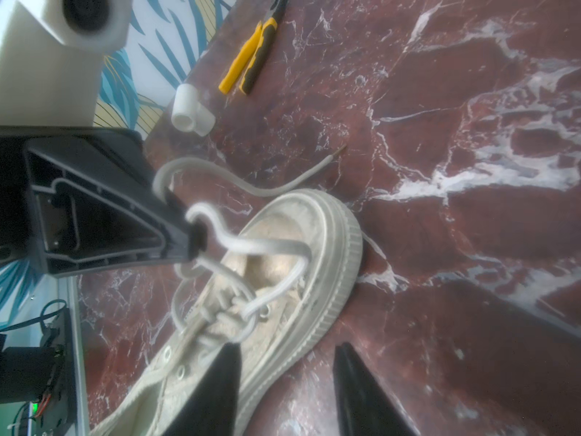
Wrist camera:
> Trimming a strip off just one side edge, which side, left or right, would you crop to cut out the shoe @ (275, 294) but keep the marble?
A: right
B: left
B
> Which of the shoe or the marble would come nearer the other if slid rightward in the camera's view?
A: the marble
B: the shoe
B
